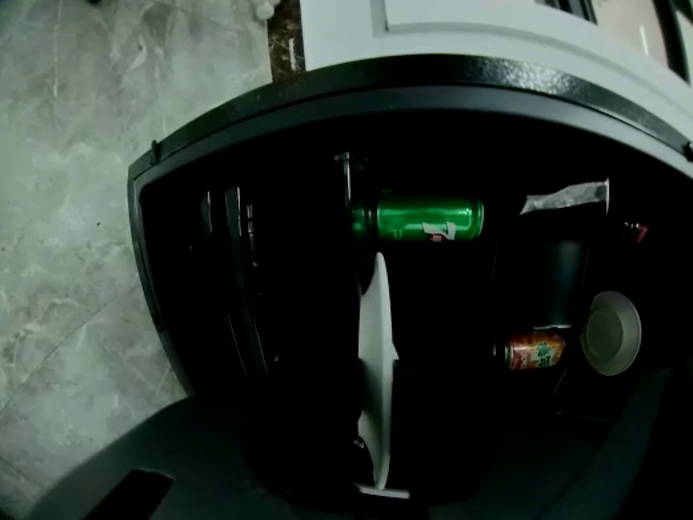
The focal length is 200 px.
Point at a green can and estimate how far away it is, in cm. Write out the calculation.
Pixel: (447, 219)
Edge pixels: (417, 199), (417, 240)
Apparent span = 240 − 199 = 41 px
Actual span ≈ 4.3 cm
Depth = focal length × actual span / apparent span = 200 × 4.3 / 41 = 21.0 cm
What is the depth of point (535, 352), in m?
0.237
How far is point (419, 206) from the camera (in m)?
0.194
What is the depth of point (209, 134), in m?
0.097
